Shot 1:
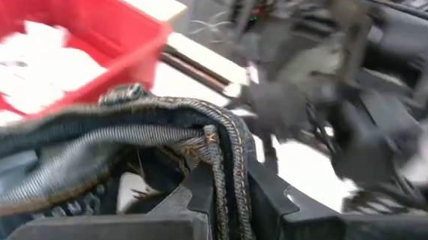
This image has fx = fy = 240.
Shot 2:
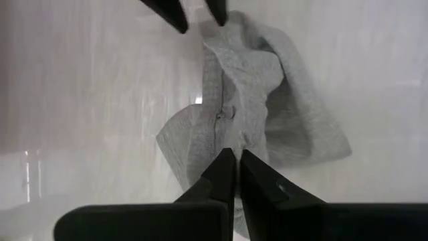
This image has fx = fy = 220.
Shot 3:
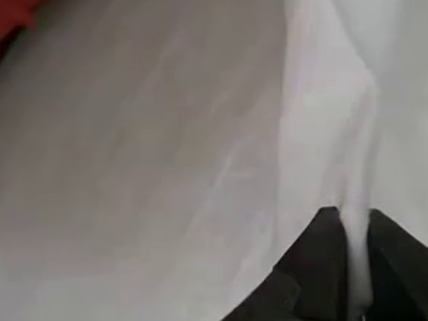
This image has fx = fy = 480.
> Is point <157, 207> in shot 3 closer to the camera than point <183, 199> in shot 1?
No.
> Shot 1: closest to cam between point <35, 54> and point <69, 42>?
point <35, 54>
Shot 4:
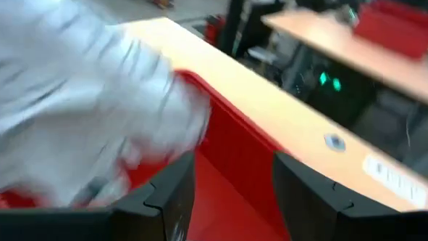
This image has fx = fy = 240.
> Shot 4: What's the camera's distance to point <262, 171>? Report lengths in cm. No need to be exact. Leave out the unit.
51
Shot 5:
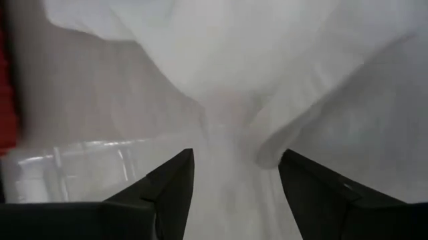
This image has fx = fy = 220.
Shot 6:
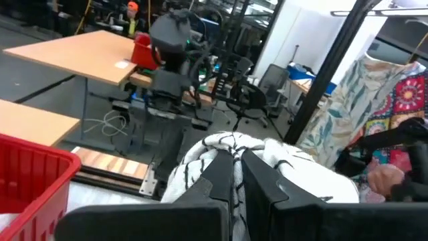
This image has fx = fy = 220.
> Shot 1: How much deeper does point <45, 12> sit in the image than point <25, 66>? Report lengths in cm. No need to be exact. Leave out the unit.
11
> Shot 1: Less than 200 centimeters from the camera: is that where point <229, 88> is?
Yes.
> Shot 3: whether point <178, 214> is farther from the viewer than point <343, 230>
Yes.
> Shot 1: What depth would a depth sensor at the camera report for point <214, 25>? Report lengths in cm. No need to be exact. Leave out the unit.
265
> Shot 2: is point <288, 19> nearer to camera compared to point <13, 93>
Yes.
